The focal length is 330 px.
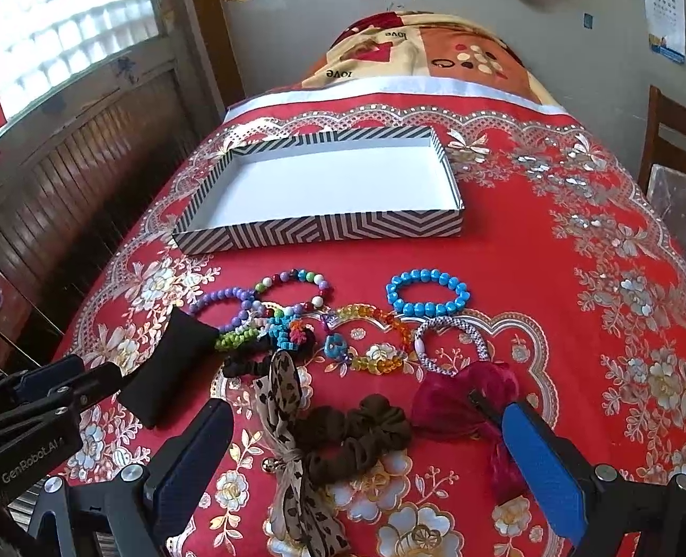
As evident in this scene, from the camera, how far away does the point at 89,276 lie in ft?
1.589

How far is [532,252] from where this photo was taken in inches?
11.85

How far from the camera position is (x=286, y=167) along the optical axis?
479 mm

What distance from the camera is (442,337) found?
0.254m

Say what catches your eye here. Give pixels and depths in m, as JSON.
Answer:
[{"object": "leopard bow", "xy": [292, 444], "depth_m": 0.193}, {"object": "patterned blanket", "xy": [414, 57], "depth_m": 0.570}, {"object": "magenta bow", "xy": [462, 404], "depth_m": 0.197}, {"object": "red floral tablecloth", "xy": [599, 253], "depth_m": 0.288}, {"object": "brown scrunchie", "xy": [355, 438], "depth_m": 0.190}]

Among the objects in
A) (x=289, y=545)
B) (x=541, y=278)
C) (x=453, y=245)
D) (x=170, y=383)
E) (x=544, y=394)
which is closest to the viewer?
(x=289, y=545)

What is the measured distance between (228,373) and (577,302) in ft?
1.051

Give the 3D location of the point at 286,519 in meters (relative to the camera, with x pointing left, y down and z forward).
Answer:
(0.038, 0.148, 0.162)

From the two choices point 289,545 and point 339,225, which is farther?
point 339,225

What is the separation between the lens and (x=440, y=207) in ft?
1.189

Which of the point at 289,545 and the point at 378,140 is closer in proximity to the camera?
the point at 289,545

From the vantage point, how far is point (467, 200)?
370 mm

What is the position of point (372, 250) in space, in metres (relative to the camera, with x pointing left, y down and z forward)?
(-0.030, -0.029, 0.330)

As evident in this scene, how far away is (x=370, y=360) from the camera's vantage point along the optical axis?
245mm

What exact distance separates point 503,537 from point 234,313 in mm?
293

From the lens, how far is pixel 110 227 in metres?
0.536

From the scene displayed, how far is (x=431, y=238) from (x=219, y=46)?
88.2 cm

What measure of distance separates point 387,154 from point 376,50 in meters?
0.400
